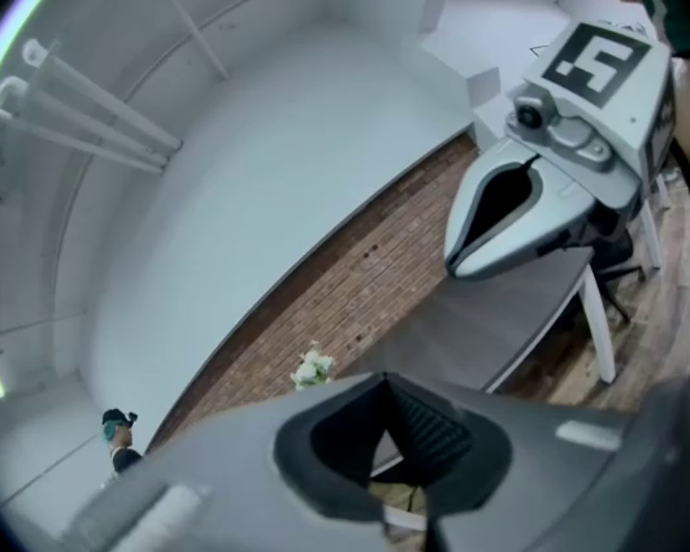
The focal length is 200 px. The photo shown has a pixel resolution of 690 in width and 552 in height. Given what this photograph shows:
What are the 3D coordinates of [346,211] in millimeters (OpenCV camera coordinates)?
(2, -362, 1066)

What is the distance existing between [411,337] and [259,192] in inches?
46.24

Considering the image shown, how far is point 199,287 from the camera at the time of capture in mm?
1175

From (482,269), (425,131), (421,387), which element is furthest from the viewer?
(425,131)

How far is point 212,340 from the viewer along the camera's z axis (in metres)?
1.185

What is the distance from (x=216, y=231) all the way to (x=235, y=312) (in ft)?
1.695

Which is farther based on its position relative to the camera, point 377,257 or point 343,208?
point 377,257

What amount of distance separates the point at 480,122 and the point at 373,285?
1303 millimetres

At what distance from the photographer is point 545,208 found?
0.240ft

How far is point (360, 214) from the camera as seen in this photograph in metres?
1.180

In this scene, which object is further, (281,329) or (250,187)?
(281,329)

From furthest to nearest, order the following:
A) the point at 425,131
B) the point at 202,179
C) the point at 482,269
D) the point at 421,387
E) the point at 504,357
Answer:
1. the point at 202,179
2. the point at 425,131
3. the point at 504,357
4. the point at 482,269
5. the point at 421,387

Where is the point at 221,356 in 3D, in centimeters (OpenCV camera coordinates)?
(-93.8, 59.2, 132.3)

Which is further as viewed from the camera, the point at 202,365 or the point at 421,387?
the point at 202,365

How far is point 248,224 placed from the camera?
3.685 ft

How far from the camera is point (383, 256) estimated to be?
118.0 cm

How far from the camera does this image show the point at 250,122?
110.3 cm

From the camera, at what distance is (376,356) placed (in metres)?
1.014

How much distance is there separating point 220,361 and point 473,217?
173.9 centimetres

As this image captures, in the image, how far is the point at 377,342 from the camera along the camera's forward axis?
1.168 m

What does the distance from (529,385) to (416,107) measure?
1.883 metres

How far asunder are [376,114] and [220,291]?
1470 mm

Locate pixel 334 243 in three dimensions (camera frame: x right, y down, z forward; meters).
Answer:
(-0.066, -0.200, 1.204)
